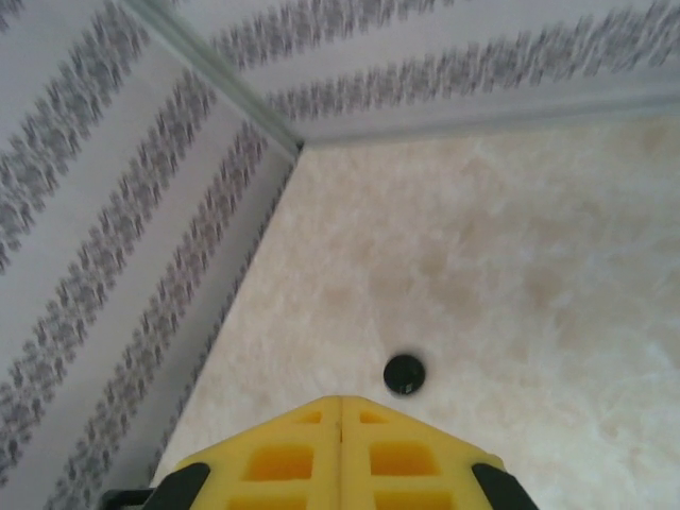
Q: So how far is the small black round disc seen at (404, 372) from the beige table seen at (510, 276)? In centimeters, please.
A: 15.7 cm.
Q: Not the pixel distance, the real one: how far is point (222, 358) from point (591, 392)? In centimeters, please.
A: 52.3 cm.
Q: Please report the distance between the lens and the beige table seen at (510, 276). In centimeters, please.
A: 45.7 cm.
Q: Determine whether the small black round disc seen at (404, 372) or point (591, 392) is closer to the camera.
A: Point (591, 392).
Q: Which is farther out, point (561, 421) or point (222, 358)?
A: Point (222, 358).
Q: Taking depth into account, what's the distance between point (303, 286) and point (561, 421)? In centimeters, please.
A: 38.7 cm.
Q: Tell me if point (318, 204) is nearer to the camera than 100 cm. (yes/no)
A: Yes.
Q: Work out how far point (29, 39) is from the camera's viewpoint. In centimeters, please.
A: 53.7 cm.
